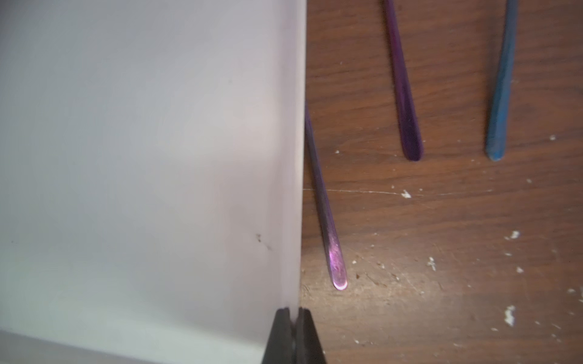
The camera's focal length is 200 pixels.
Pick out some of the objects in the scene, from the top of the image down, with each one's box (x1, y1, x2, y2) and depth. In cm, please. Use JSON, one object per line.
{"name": "purple metal utensil", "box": [385, 0, 423, 161], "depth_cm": 14.1}
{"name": "blue metal utensil", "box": [485, 0, 518, 161], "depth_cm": 14.1}
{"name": "purple metal utensil", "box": [305, 106, 347, 290], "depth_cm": 14.5}

